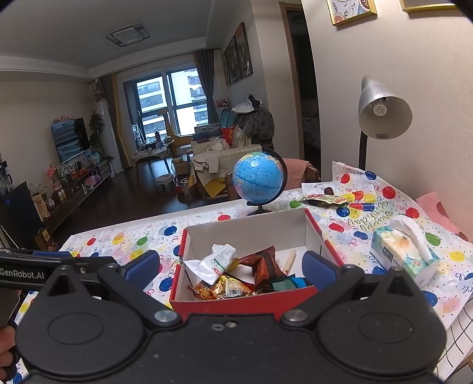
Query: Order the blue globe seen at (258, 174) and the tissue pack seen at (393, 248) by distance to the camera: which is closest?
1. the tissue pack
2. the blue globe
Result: 1
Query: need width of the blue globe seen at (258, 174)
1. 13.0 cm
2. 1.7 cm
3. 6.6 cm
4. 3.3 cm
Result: 1
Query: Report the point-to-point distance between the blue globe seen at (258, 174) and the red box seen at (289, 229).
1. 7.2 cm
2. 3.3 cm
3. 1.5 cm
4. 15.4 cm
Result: 4
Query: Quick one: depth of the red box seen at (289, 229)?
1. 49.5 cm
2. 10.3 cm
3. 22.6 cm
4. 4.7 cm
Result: 1
